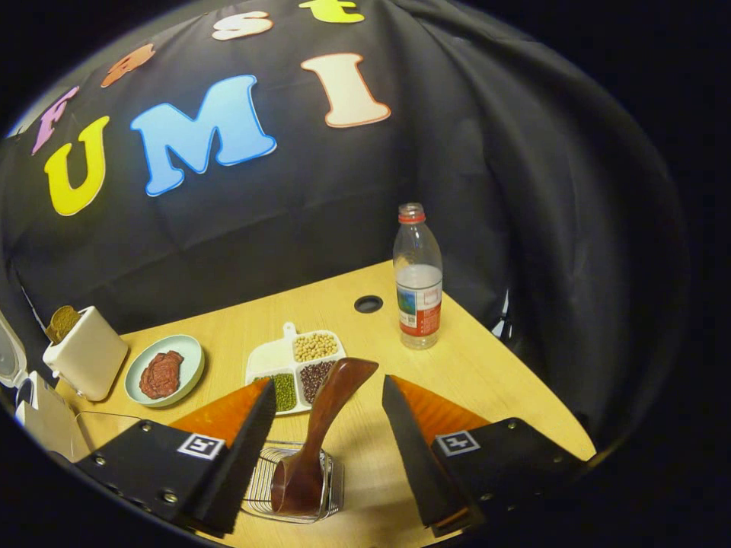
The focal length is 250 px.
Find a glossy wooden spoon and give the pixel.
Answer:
[325,426]

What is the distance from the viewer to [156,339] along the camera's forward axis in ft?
1.350

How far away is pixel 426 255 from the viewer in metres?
0.257

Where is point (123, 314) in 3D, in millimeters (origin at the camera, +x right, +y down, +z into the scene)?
(-708, 138, 445)

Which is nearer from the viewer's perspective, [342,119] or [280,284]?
[342,119]

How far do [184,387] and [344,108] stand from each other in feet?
2.327

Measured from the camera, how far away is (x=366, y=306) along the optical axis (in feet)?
1.460

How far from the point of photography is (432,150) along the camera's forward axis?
1.668 feet

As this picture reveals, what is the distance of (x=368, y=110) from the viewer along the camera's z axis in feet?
1.503

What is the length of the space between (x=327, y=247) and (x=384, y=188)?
21.2cm

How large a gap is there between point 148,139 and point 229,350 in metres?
0.595

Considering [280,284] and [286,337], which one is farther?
[280,284]

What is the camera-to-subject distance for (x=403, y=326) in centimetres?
31.5

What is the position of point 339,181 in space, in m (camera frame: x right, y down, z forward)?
(-0.051, -0.237, 0.515)

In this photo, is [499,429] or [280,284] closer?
[499,429]

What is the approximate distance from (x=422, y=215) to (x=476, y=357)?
0.723 feet

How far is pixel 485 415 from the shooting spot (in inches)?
8.16

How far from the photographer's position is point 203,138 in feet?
1.221
